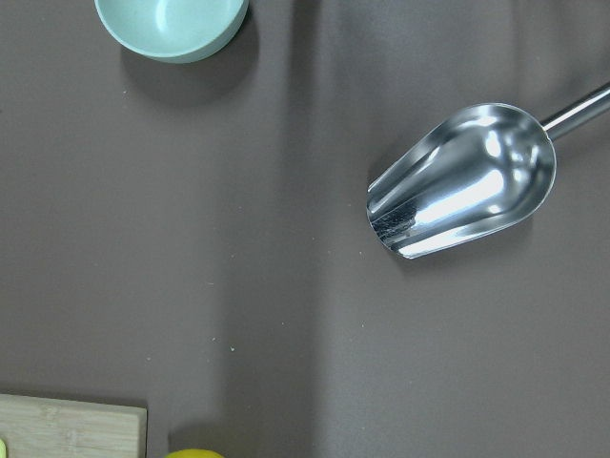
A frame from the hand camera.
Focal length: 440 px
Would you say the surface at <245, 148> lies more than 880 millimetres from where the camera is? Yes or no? no
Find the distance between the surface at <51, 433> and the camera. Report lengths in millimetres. 395 millimetres
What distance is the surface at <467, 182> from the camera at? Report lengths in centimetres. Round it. 35 centimetres
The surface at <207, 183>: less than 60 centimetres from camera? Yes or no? yes
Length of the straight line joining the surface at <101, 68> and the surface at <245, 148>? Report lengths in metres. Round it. 0.17 metres
